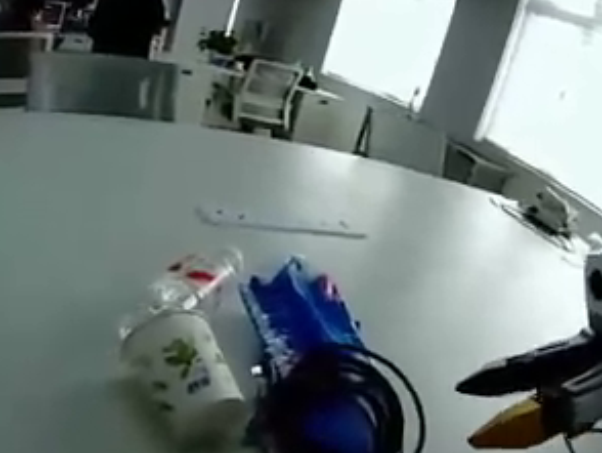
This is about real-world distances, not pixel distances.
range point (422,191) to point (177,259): 92.3cm
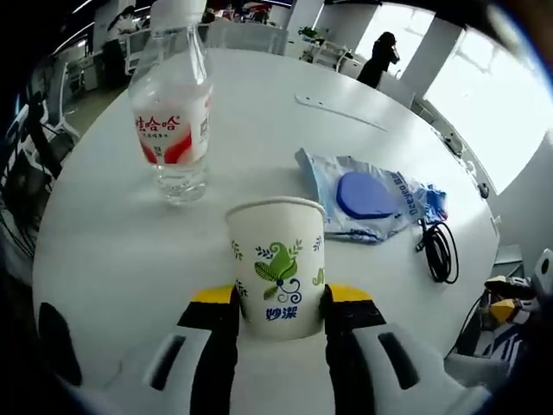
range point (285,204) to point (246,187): 11.0cm
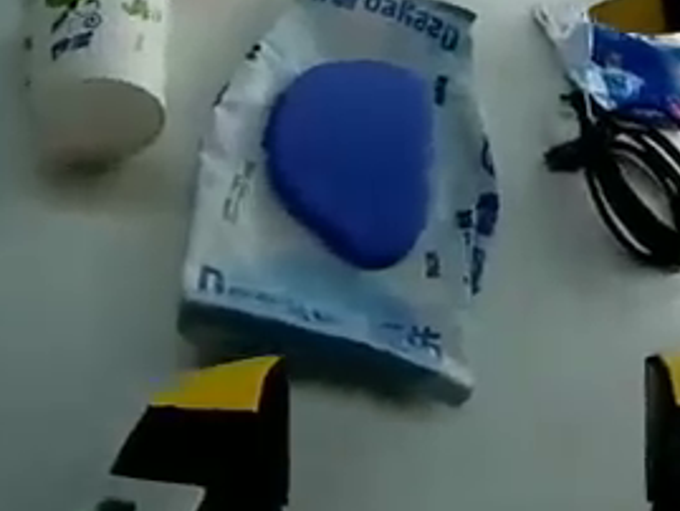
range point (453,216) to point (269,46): 11.6cm
